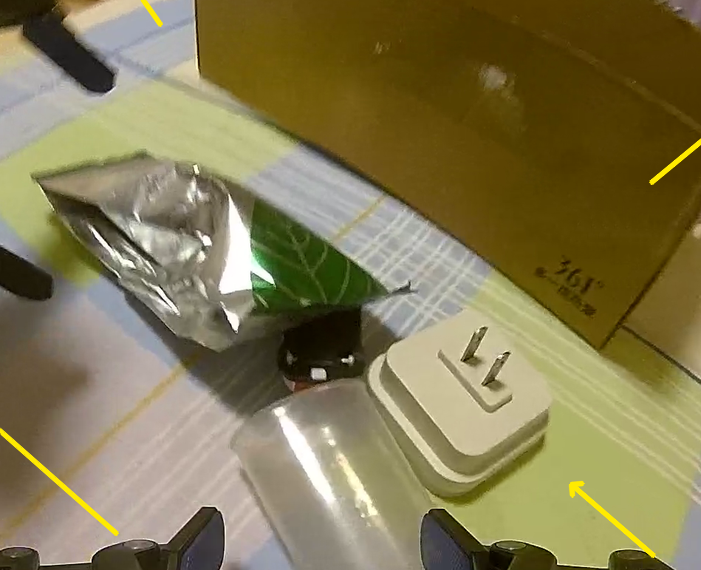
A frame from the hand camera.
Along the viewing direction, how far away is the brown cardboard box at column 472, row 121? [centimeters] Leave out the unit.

25

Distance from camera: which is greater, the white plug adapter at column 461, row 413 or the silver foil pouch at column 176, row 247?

silver foil pouch

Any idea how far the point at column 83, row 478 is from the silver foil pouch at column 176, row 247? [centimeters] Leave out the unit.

10

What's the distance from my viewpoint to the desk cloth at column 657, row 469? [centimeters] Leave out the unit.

22

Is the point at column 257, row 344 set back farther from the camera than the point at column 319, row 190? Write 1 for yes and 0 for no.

0

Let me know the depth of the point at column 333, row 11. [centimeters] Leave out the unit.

27

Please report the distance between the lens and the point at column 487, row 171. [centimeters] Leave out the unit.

26

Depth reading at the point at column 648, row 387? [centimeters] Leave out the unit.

25

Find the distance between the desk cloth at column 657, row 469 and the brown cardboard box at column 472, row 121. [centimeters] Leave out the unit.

18

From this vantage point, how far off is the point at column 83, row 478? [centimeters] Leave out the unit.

18

